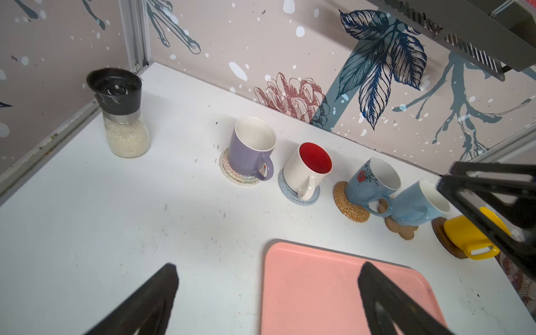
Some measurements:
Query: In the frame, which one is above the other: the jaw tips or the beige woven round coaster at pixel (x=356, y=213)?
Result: The beige woven round coaster at pixel (x=356, y=213).
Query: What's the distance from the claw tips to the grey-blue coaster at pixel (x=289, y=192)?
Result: 13.1 inches.
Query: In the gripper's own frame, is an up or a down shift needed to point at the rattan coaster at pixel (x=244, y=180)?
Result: Down.
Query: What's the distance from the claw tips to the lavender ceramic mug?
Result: 10.6 inches.
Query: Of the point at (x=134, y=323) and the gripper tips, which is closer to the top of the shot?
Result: The gripper tips.
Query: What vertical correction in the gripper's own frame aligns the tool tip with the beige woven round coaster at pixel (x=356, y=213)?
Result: Down 8.8 inches.
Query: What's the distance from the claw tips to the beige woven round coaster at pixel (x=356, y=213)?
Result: 17.1 inches.
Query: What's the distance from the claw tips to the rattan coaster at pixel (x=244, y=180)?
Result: 12.1 inches.
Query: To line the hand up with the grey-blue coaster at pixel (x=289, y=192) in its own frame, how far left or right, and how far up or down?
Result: Right 2.0 inches; down 6.2 inches.
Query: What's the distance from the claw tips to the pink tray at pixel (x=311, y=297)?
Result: 11.1 inches.
